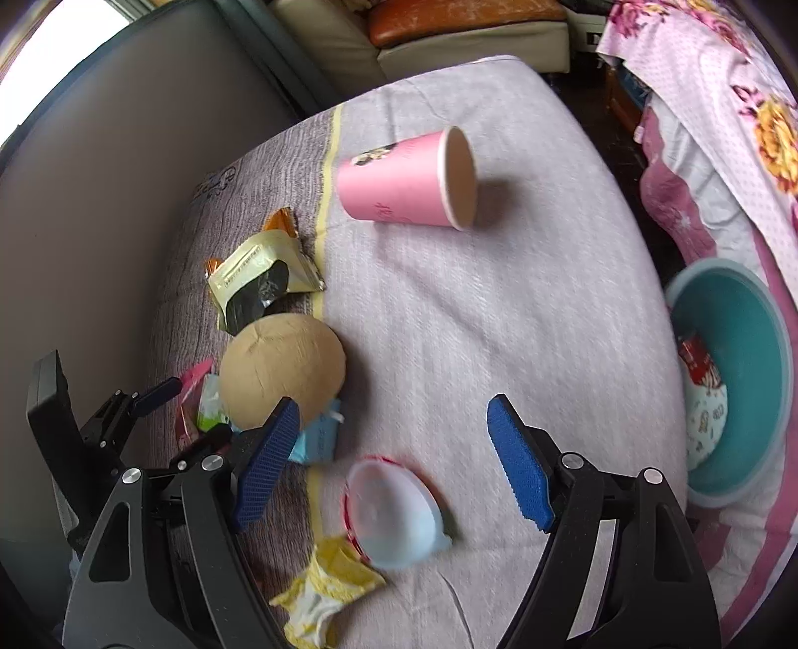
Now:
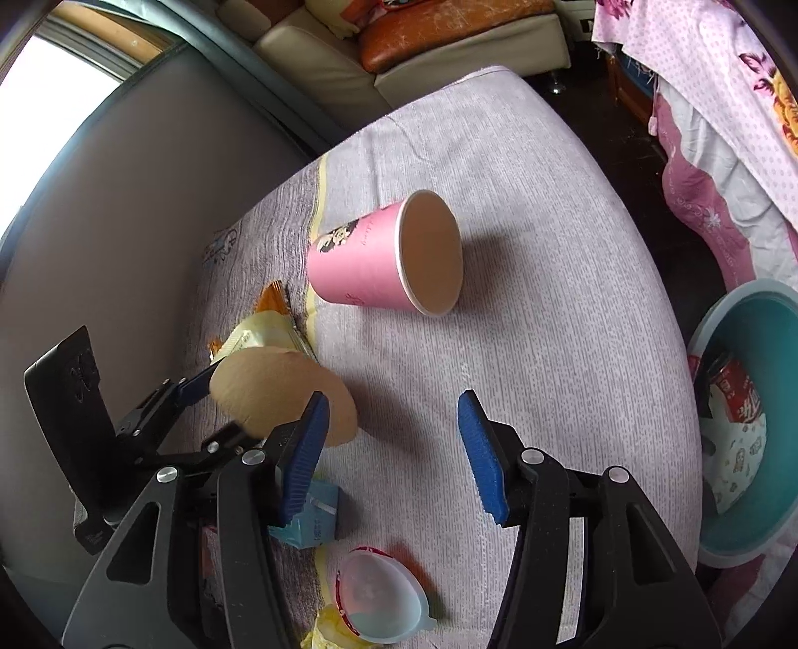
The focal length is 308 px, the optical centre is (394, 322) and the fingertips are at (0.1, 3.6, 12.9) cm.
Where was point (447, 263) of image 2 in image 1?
[470, 190]
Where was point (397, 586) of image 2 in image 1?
[408, 500]
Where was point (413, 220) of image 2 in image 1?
[453, 145]
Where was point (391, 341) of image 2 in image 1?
[406, 256]
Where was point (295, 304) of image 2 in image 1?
[303, 227]
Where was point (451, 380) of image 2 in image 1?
[464, 289]
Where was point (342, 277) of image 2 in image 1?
[378, 187]
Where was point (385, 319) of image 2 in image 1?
[401, 237]
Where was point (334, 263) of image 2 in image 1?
[371, 175]
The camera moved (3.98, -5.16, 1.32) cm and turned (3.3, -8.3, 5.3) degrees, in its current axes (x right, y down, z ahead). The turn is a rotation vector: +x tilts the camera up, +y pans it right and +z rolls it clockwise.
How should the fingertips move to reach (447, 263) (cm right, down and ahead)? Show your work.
Match in image 1: (470, 190)
Lens distortion: too large to triangulate
Depth by eye ≈ 18.0 cm
Right of the camera = (x - centre x) × depth / focal length = (447 - 394) × 18.0 / 308 = 3.1 cm
Down from the camera = (y - centre y) × depth / focal length = (263 - 322) × 18.0 / 308 = -3.4 cm
Offset = (right, down, depth) - fingertips = (3.1, -3.4, 18.0) - (0.1, 3.6, 12.9) = (3.0, -7.0, 5.1) cm
Would closing now pinch that exact spot? no
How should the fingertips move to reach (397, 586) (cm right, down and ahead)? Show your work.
Match in image 1: (408, 500)
Lens distortion: large, but it has little effect on this depth
Corrected for the turn = (408, 500) rotated by (-3.3, 8.3, -5.3) degrees = (473, 524)
Parallax in x = 473 - 397 = 76 px
Pixels from centre = 473 - 394 = 79 px
Depth = (focal length × move right - pixels from centre × move ahead) / parallax = (308 × 3.98 - 79 × 1.32) / 76 = (1225.84 - 104.28) / 76 = 1121.56 / 76 = 14.8 cm
Right of the camera ≈ 0.2 cm
Down from the camera ≈ 17.6 cm
Offset = (right, down, depth) - fingertips = (0.2, 17.6, 14.8) - (0.1, 3.6, 12.9) = (0.1, 14.0, 1.9) cm
Would closing now pinch that exact spot? no
